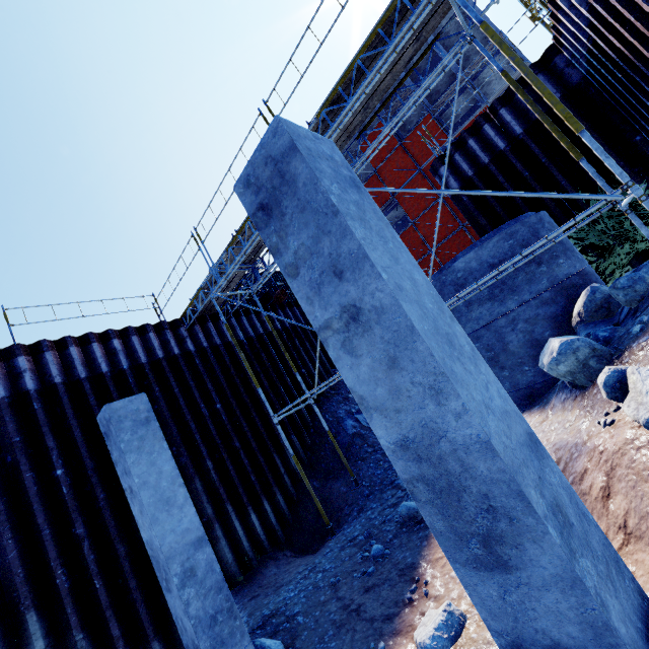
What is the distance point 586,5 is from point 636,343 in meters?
6.42

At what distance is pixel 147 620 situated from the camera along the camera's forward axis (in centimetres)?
671

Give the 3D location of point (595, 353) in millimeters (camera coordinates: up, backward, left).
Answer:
(-362, -4062, -3396)

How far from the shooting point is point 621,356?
12.5ft

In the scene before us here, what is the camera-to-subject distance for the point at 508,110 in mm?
9031

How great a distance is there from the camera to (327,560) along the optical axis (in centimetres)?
672

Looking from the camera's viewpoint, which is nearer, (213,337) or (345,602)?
(345,602)

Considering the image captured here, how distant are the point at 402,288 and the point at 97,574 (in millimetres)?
8725

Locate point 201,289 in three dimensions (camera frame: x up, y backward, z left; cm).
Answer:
(105, -977, 371)

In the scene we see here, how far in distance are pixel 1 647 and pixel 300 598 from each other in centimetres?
506

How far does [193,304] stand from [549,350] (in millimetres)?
9604

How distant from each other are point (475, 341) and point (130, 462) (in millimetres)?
7002

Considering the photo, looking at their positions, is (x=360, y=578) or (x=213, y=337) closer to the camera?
(x=360, y=578)

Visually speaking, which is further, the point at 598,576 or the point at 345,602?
the point at 345,602

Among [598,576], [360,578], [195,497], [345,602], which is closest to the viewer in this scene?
[598,576]

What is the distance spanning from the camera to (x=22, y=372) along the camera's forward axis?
753 cm

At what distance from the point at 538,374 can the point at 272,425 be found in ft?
26.0

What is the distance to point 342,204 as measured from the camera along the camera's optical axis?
6.41 ft

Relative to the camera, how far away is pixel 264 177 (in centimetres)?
219

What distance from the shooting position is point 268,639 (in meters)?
4.85

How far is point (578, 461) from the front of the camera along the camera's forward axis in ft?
11.6

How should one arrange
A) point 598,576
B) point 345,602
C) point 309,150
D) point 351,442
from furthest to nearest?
point 351,442 → point 345,602 → point 309,150 → point 598,576

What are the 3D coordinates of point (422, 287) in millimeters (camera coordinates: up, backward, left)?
(237, -2074, -626)
